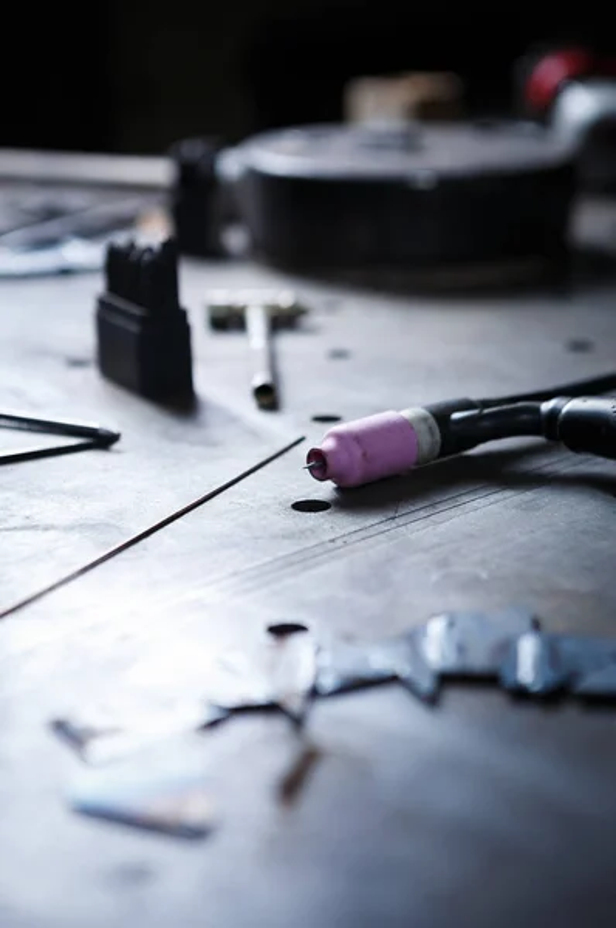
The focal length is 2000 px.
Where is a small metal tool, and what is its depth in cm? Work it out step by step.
Position in the image: (257, 330)
Edge pixels: (246, 291), (276, 409)
Apparent size = √((276 - 246)² + (409 - 291)²) = 122 px
Physical size ≈ 5.5 cm
Distance from the camera = focal length · physical size / apparent size = 2000 · 5.5 / 122 = 90.2 cm
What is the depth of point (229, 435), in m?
0.75
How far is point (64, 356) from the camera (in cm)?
85.9
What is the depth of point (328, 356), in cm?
85.8
